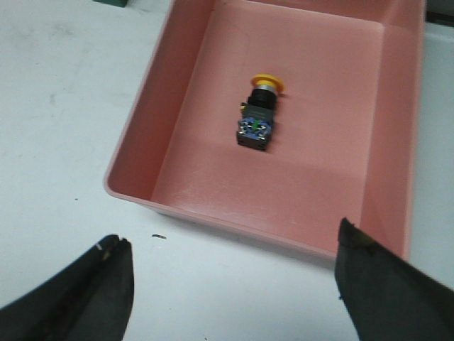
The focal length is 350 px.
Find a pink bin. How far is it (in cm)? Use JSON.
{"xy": [336, 161], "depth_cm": 38.2}
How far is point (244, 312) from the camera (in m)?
0.34
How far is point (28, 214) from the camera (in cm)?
38.3
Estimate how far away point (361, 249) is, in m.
0.10
